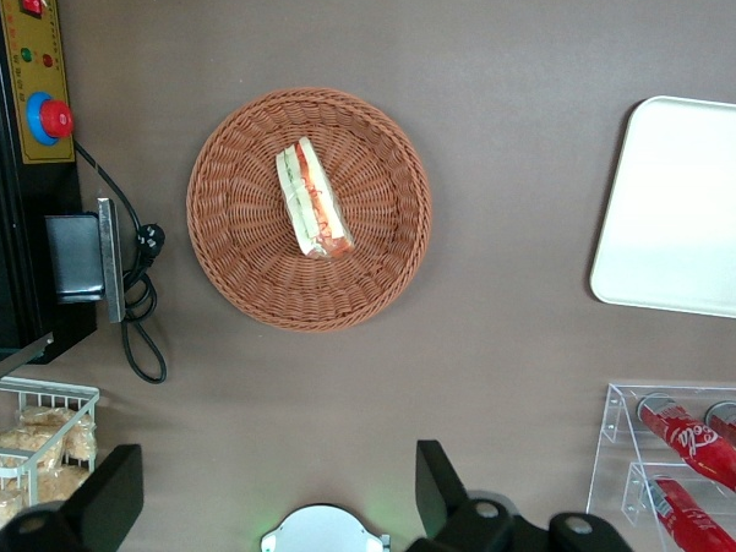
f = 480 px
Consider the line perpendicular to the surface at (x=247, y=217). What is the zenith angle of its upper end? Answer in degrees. 2
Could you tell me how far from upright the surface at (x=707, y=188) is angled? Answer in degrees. 89
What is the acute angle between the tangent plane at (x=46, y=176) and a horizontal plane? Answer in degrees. 88
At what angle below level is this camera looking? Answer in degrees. 76
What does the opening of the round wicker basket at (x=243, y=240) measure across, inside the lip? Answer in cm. 27.4
